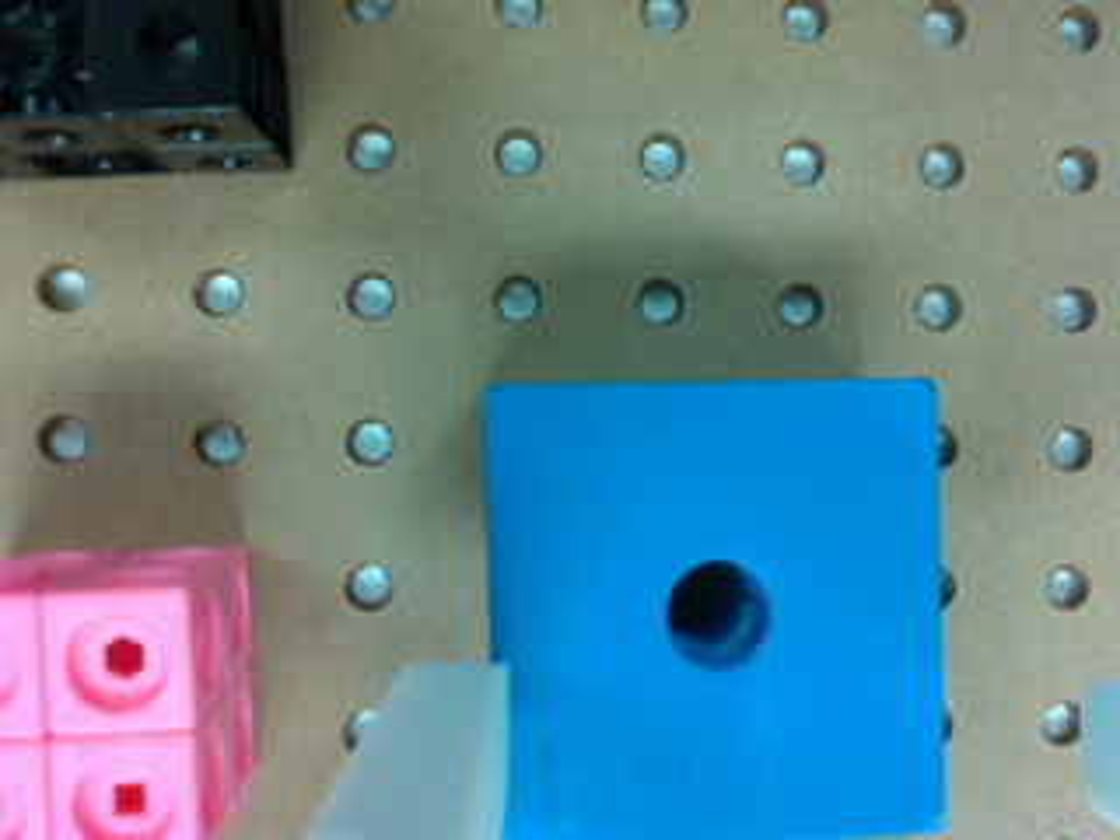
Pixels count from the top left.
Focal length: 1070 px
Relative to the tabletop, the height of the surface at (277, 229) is 0 mm.
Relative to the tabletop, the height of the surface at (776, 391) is 31 mm.
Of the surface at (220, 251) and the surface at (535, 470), the surface at (220, 251) is lower.
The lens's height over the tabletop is 188 mm.
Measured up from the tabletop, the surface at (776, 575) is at 31 mm.
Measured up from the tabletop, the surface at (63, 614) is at 39 mm.
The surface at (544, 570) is 31 mm above the tabletop.
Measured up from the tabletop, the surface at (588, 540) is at 31 mm.
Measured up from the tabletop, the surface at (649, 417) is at 31 mm.
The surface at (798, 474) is 31 mm above the tabletop.
